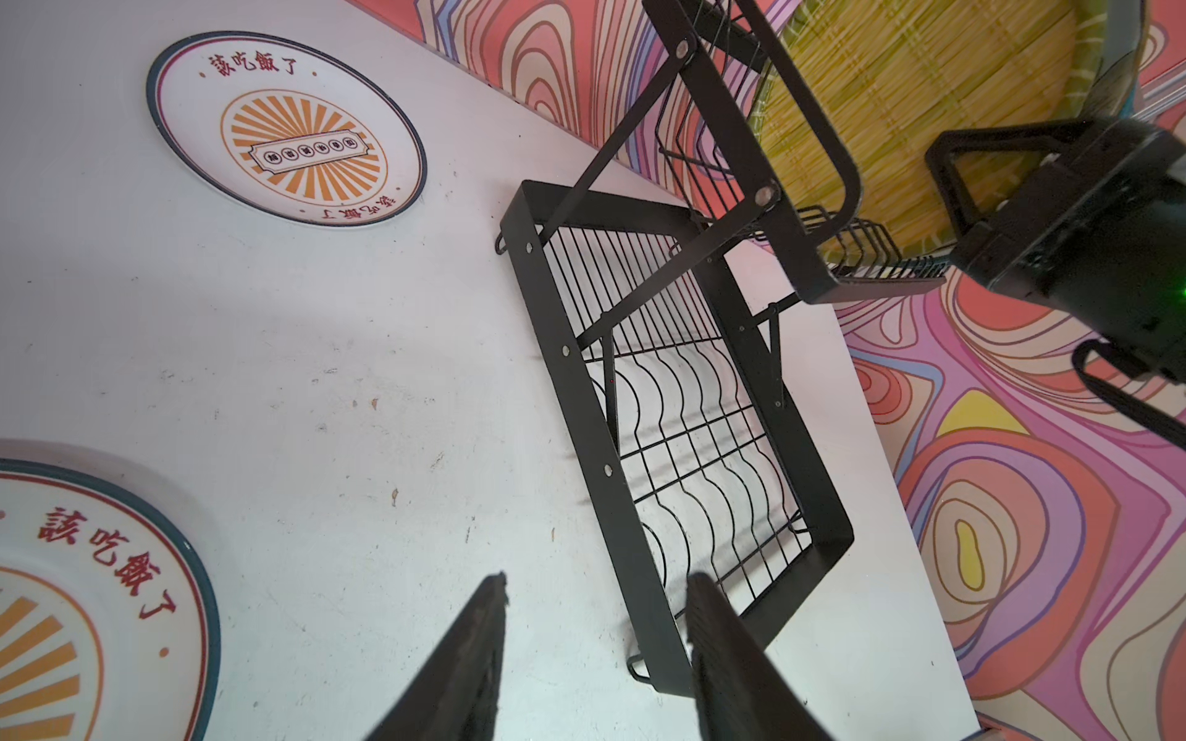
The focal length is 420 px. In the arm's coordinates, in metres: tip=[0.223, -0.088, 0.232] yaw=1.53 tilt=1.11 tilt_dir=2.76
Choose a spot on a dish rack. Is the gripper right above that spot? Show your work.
Dish rack: pixel (714, 498)
Spot straight below the gripper: (387, 621)
Offset right in the picture ~ 0.295 m
Offset up in the picture ~ 0.106 m
Picture right, in the arm's axes = (cos(yaw), sin(yaw)) = (cos(1.53), sin(1.53)) = (0.041, 0.999)
Picture up, in the arm's axes = (-sin(yaw), cos(yaw)) = (-0.999, 0.041)
Move = offset right * picture right + offset up * picture up = 0.295 * (0.041, 0.999) + 0.106 * (-0.999, 0.041) = (-0.094, 0.299) m
New position = tip + move = (0.223, -0.088) + (-0.094, 0.299) = (0.129, 0.211) m
Distance to move = sqrt((-0.094)**2 + 0.299**2) = 0.313 m
Lined up (within 0.02 m)? 0.313 >= 0.02, so no
